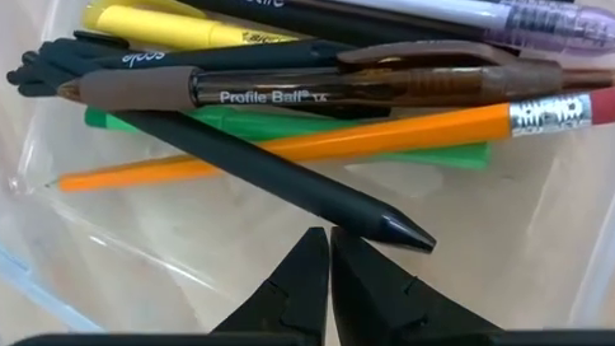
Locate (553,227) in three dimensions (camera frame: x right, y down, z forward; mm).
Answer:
(63, 14, 106)

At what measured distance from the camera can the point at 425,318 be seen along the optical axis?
0.061 meters

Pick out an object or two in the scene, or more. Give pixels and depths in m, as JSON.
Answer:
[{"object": "black pen", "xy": [275, 174], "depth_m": 0.105}]

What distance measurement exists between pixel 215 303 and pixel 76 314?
0.085 meters

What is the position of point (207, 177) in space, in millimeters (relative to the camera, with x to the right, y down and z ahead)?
(-37, 2, 152)

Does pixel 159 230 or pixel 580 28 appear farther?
pixel 159 230

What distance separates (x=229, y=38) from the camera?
0.119 metres

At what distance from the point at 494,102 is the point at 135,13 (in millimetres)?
110

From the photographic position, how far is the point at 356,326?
77mm

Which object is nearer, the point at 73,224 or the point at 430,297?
the point at 430,297

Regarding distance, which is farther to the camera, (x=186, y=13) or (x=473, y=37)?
(x=186, y=13)

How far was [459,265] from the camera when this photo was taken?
0.116m

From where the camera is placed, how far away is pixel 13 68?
19.8 cm

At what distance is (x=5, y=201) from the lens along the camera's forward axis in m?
0.210

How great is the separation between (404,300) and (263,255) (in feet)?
0.277

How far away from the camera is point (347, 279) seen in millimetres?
82

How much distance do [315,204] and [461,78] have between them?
0.145 feet

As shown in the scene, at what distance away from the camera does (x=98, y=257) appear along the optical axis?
18.2 centimetres
